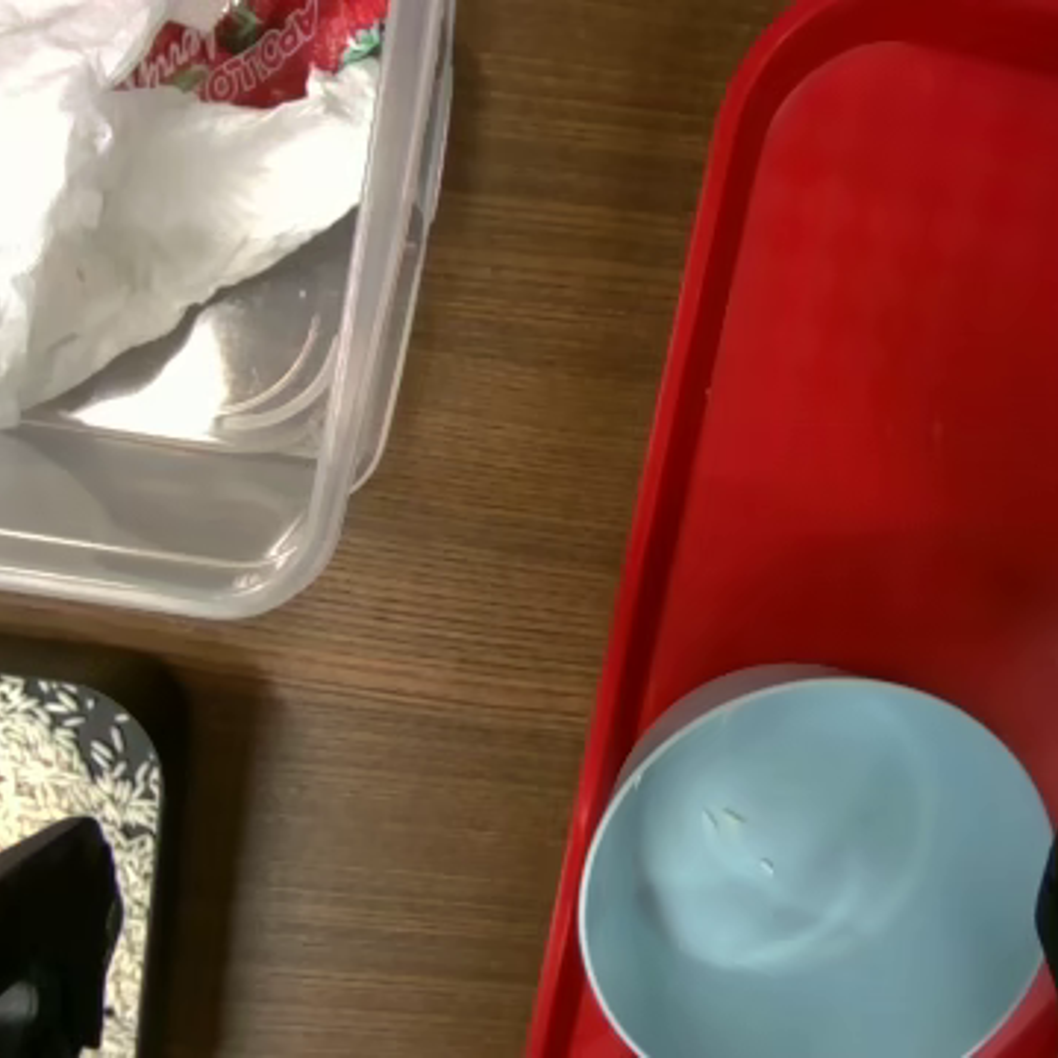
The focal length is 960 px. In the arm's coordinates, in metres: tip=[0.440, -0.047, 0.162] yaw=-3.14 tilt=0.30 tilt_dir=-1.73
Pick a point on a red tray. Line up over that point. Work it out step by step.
Red tray: pixel (1033, 489)
Where the gripper would land: (553, 555)
Offset right in the image ≈ 0.133 m
Offset up in the image ≈ 0.019 m
Image right, in the arm's axes = (cos(yaw), sin(yaw)) = (cos(-3.14), sin(-3.14)) = (-1.000, -0.002)
Image up, in the arm's axes = (-sin(yaw), cos(yaw)) = (0.002, -1.000)
Move = offset right * image right + offset up * image up = 0.133 * (-1.000, -0.002) + 0.019 * (0.002, -1.000) = (-0.133, -0.019) m
New position = tip + move = (0.440, -0.047) + (-0.133, -0.019) = (0.307, -0.066) m
Distance to move = sqrt((-0.133)^2 + (-0.019)^2) = 0.134 m
Already lined up (within 0.02 m)? 0.134 >= 0.02, so no
